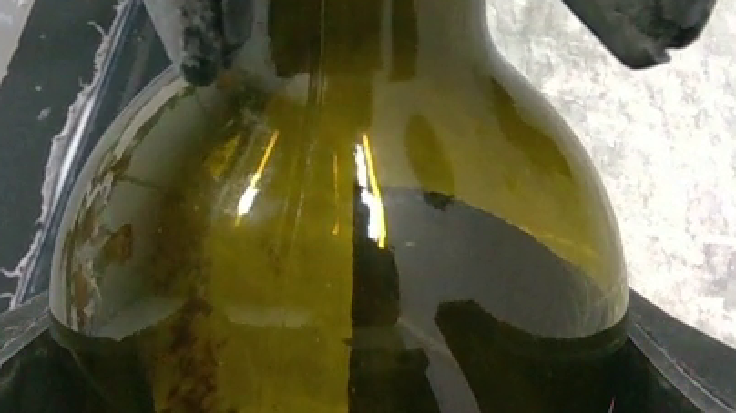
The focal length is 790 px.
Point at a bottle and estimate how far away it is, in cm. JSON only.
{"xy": [336, 275], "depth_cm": 7.7}
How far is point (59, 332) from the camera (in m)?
0.10
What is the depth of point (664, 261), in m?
0.27
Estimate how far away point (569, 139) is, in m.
0.09
